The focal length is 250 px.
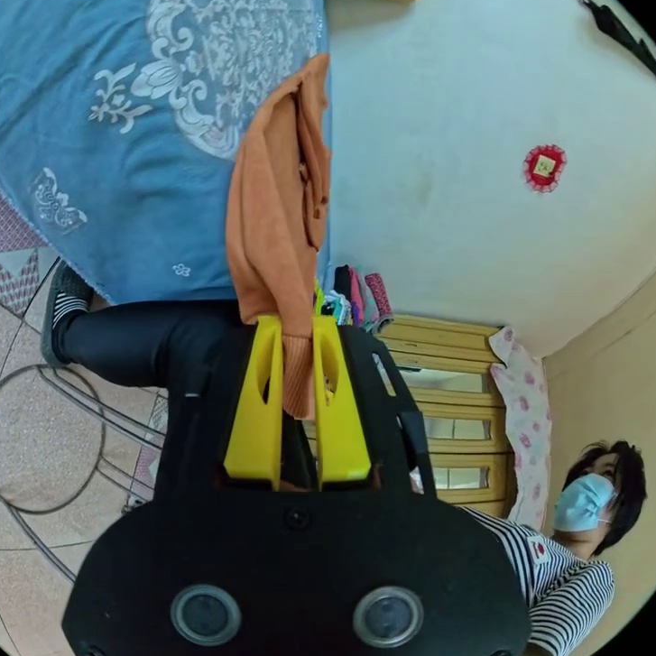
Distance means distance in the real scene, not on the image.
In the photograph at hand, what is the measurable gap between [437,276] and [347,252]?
810 millimetres

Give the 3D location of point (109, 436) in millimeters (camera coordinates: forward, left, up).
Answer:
(671, 807, -418)

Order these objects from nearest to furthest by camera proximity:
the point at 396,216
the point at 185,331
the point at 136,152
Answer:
the point at 136,152, the point at 185,331, the point at 396,216

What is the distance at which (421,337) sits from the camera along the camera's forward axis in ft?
8.180

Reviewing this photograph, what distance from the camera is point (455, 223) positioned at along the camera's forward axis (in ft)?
5.111

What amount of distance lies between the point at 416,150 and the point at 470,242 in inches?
32.81

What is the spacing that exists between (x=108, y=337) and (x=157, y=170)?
299 mm

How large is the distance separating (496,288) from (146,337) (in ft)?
8.382

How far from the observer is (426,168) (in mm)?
1249

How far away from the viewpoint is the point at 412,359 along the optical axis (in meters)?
2.373

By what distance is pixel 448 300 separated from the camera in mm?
2344

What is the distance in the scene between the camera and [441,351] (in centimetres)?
241.0

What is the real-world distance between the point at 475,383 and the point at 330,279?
177.7 cm

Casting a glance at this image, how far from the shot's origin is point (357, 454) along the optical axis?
68mm

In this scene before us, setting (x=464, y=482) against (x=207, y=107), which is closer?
(x=207, y=107)

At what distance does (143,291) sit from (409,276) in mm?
2067

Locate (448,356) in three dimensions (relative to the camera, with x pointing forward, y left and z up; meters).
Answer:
(2.387, -1.199, -0.285)

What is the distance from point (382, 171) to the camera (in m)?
1.309

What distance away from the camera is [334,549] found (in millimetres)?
42

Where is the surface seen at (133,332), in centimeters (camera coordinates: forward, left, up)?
(32.9, 31.0, -0.8)

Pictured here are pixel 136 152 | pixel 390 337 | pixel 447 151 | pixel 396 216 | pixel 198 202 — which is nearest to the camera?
pixel 136 152

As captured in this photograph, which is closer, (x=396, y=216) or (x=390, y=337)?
(x=396, y=216)

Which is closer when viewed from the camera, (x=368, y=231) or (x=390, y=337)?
(x=368, y=231)
